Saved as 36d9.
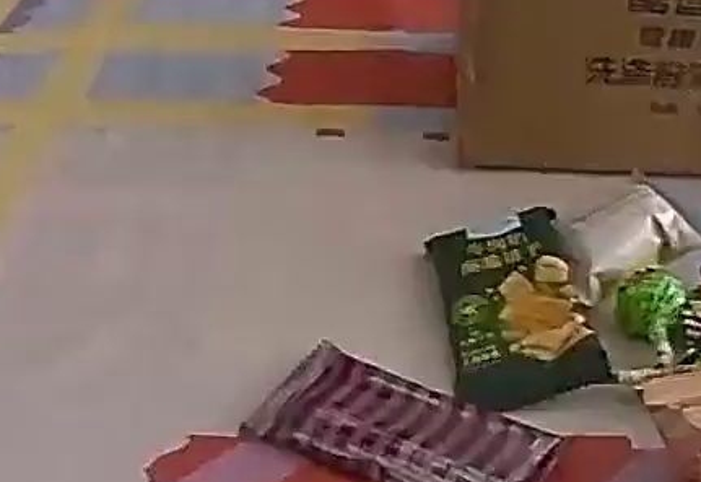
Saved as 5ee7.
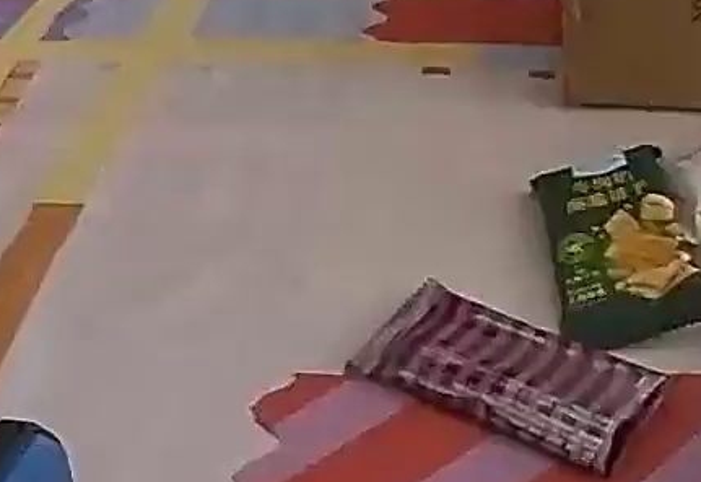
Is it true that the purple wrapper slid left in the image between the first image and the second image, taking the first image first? no
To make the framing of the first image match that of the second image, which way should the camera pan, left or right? left
